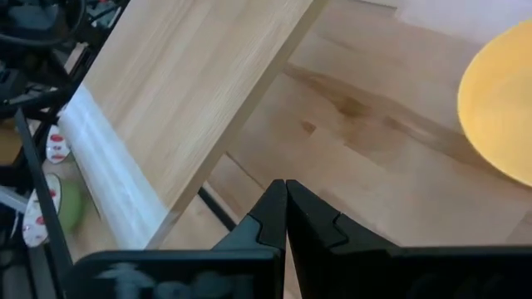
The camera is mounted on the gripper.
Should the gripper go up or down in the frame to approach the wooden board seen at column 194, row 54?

up

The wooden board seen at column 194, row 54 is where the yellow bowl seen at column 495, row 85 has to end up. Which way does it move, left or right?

left

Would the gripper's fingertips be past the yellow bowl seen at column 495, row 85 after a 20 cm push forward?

yes

